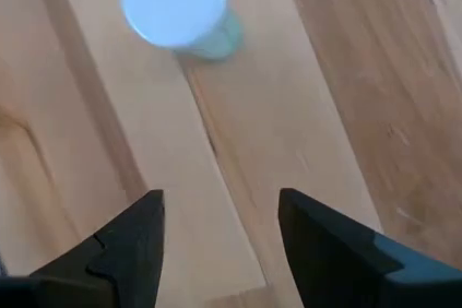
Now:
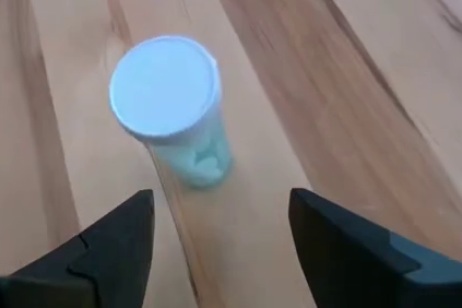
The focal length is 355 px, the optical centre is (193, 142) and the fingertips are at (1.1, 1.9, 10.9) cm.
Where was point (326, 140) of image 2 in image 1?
[332, 11]
